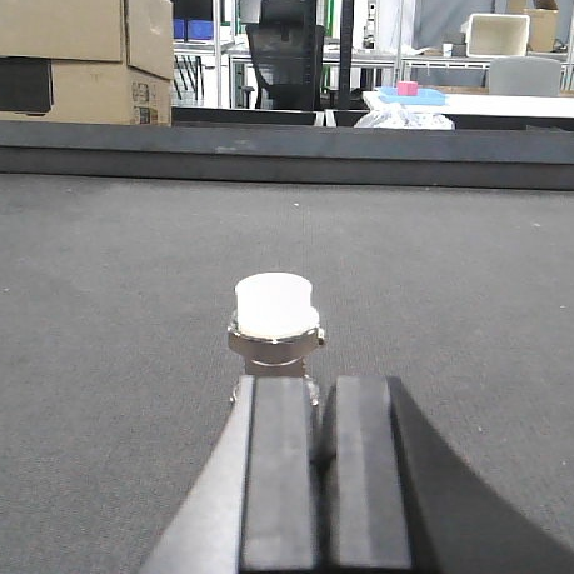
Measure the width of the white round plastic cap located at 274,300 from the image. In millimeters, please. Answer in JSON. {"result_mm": 39}
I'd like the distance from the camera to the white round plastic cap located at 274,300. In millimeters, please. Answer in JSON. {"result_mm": 310}
